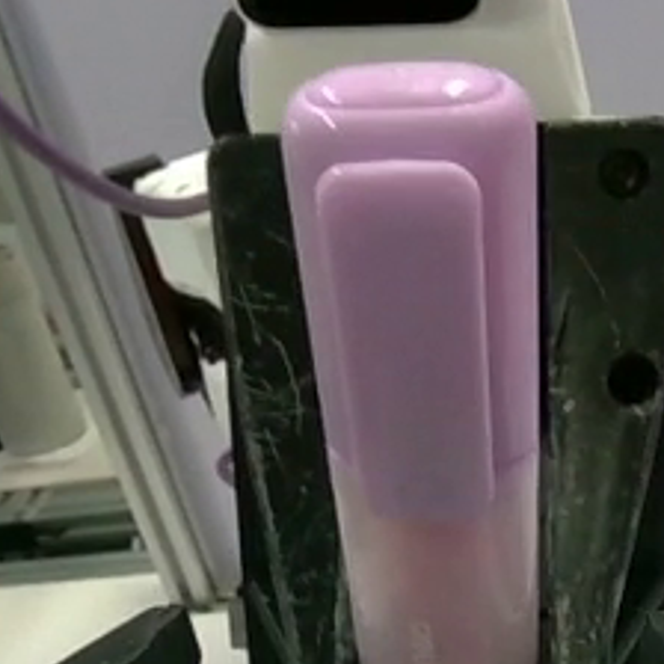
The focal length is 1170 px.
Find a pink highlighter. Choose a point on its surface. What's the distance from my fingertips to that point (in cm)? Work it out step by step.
Where the fingertips would meet: pixel (410, 636), depth ≈ 14.9 cm
Pink highlighter: pixel (413, 161), depth ≈ 10.7 cm
Forward = object depth - fingertip depth = 10.7 - 14.9 = -4.2 cm
Right of the fingertips ≈ 0.2 cm
Down from the fingertips ≈ -4.9 cm
Straight-line distance = √(forward² + right² + down²) = √((-4.2)² + 0.2² + (-4.9)²) = 6.5 cm
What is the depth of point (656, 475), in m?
0.173
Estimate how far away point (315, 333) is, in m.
0.121
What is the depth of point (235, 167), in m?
0.179
